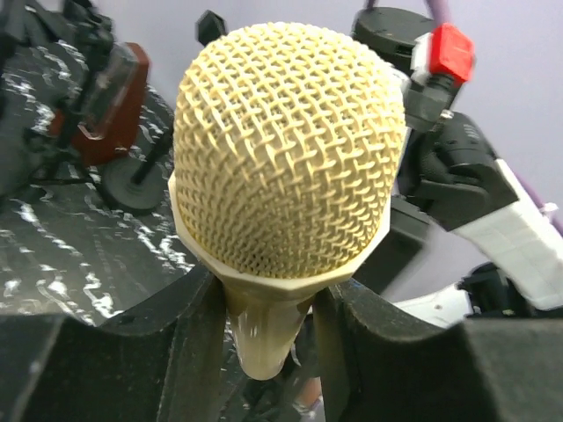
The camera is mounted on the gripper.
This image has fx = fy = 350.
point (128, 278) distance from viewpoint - 50.8 cm
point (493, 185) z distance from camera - 24.5 cm
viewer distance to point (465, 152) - 24.1 cm
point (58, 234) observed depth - 47.4 cm
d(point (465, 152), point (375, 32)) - 11.1 cm
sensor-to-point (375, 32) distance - 18.8 cm
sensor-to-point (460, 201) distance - 24.6 cm
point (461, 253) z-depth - 69.3 cm
